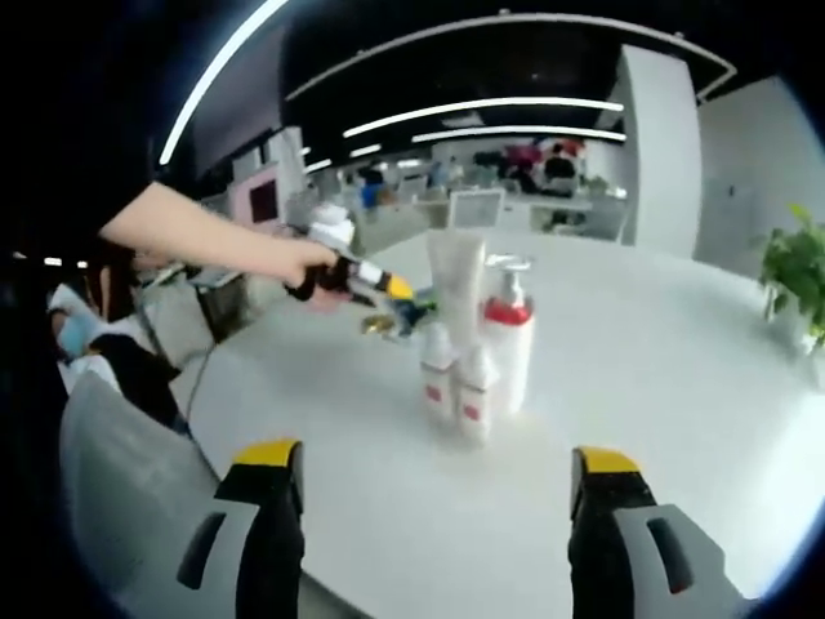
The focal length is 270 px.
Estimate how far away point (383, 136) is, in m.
3.657
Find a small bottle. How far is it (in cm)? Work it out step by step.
Position in the image: (477, 368)
Endpoints: (459, 392), (493, 393)
Apparent span = √((493 − 459)² + (393 − 392)²) = 34 px
Physical span ≈ 2.7 cm
Distance = focal length × physical span ÷ apparent span = 270 × 2.7 ÷ 34 = 21.4 cm
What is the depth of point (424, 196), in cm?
275.1
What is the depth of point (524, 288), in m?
0.553
